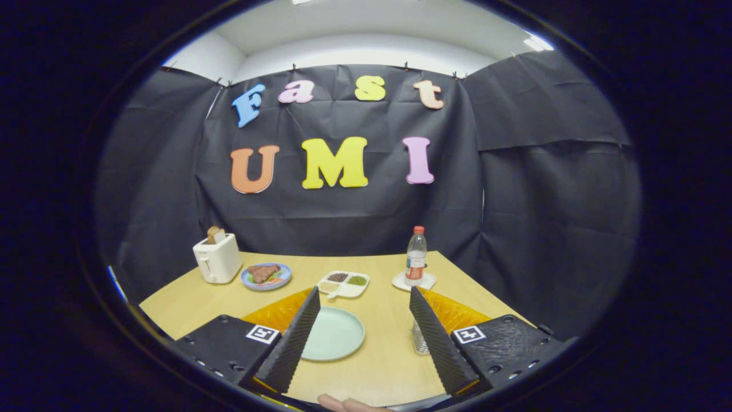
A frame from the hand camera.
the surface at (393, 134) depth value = 99 cm
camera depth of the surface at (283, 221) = 93 cm
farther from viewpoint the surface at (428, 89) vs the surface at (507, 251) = the surface at (428, 89)
